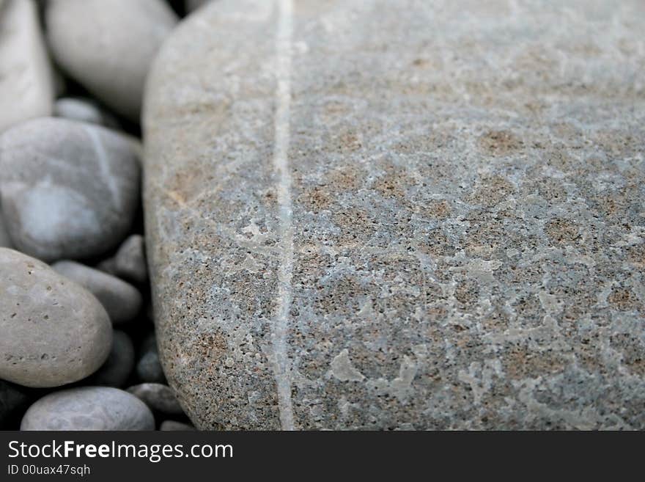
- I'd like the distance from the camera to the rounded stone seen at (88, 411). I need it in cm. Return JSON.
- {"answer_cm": 33}
